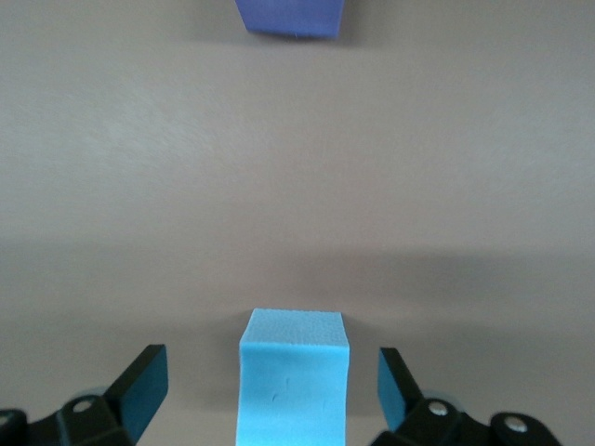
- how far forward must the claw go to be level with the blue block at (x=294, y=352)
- The blue block at (x=294, y=352) is 2.5cm ahead.
